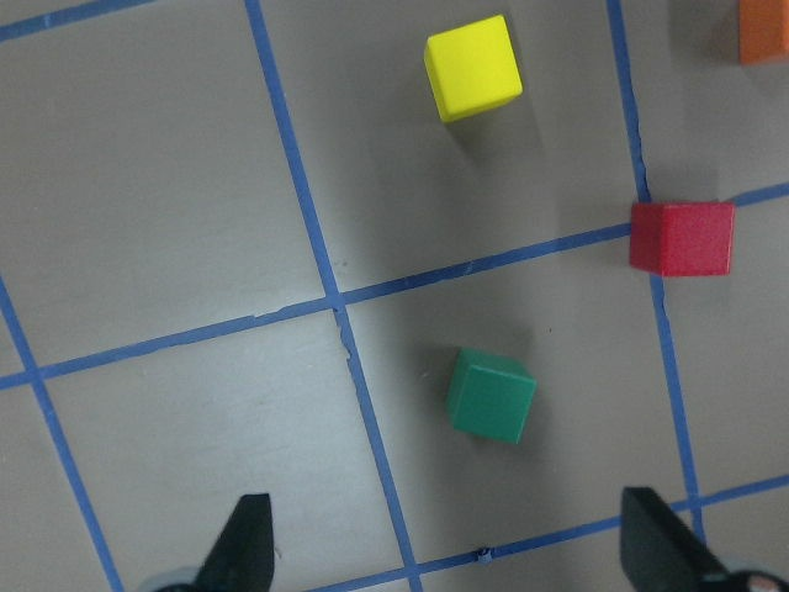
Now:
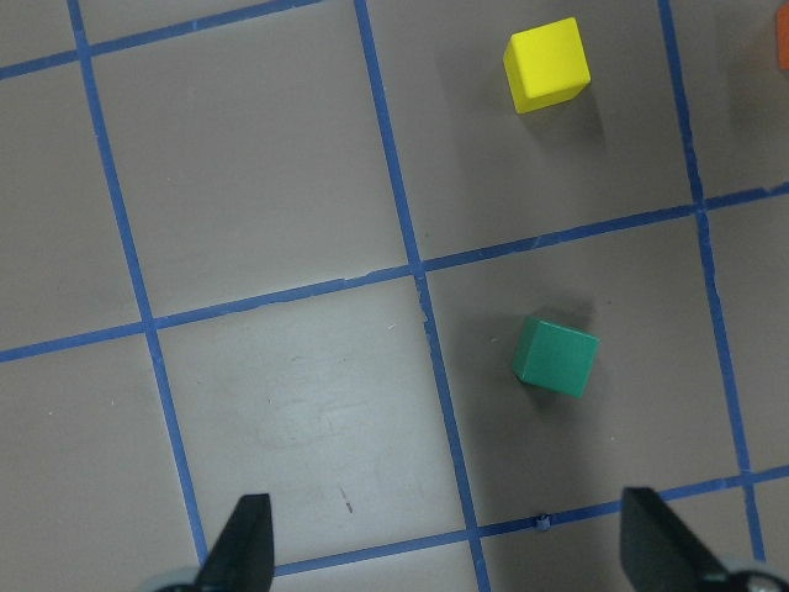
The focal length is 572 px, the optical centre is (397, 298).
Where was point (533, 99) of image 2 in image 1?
[456, 113]
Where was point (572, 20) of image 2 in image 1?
[500, 18]
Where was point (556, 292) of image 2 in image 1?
[491, 322]
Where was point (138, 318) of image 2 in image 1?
[21, 368]
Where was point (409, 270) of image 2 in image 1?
[327, 303]
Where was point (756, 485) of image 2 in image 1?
[704, 507]
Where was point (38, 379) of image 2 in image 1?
out of view
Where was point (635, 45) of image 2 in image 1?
[578, 35]
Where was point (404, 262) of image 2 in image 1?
[321, 294]
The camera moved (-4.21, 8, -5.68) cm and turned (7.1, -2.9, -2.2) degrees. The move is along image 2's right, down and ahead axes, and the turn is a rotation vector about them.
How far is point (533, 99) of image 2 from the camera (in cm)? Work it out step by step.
In image 1: (456, 113)
Lens distortion: small
With the camera's turn undone = (456, 113) rotated by (-7.1, 2.9, 2.2) degrees = (489, 191)
Shift in y = 191 − 99 = 92 px
Pixels from centre = 191 − 298 = -107 px
Depth = (focal length × move down − pixels from centre × move ahead) / shift = (572 × 8 − (-107) × (-5.68)) / 92 = (4576 − 607.76) / 92 = 3968.24 / 92 = 43.1 cm
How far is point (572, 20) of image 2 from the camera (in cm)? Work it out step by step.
In image 1: (500, 18)
Lens distortion: small
With the camera's turn undone = (500, 18) rotated by (-7.1, 2.9, 2.2) degrees = (533, 103)
Shift in y = 103 − 20 = 83 px
Pixels from centre = 103 − 298 = -195 px
Depth = (focal length × move down − pixels from centre × move ahead) / shift = (572 × 8 − (-195) × (-5.68)) / 83 = (4576 − 1107.6) / 83 = 3468.4 / 83 = 41.8 cm
